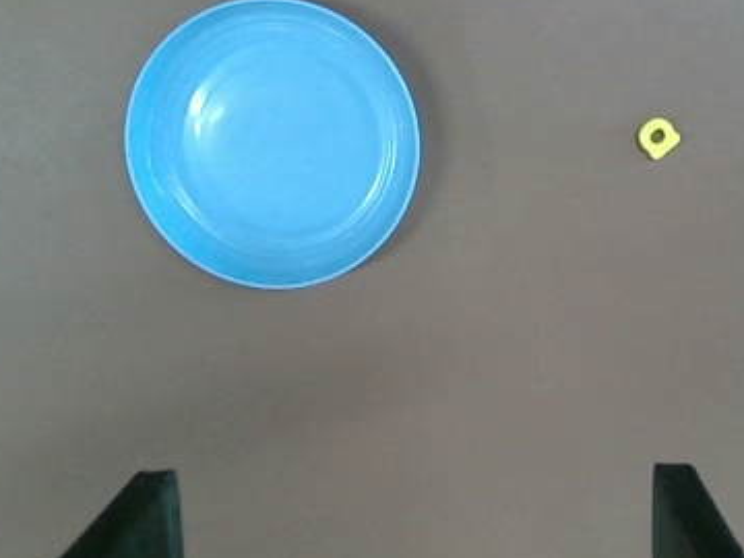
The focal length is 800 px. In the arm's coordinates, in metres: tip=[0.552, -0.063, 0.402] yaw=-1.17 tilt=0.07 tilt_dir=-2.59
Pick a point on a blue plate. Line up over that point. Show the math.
Blue plate: at (269, 120)
Going straight down, the gripper lands at: (450, 179)
Offset right in the image ≈ -0.123 m
Offset up in the image ≈ 0.045 m
Image right, in the arm's axes = (cos(yaw), sin(yaw)) = (cos(-1.17), sin(-1.17)) = (0.390, -0.921)
Image up, in the arm's axes = (-sin(yaw), cos(yaw)) = (0.921, 0.390)
Move = offset right × image right + offset up × image up = -0.123 × (0.390, -0.921) + 0.045 × (0.921, 0.390) = (-0.007, 0.131) m
Goal = tip + move = (0.552, -0.063) + (-0.007, 0.131) = (0.545, 0.068) m
Length of the move = √((-0.007)² + 0.131²) = 0.131 m
Lined up before the move (within 0.02 m)? 0.131 ≥ 0.02, so no
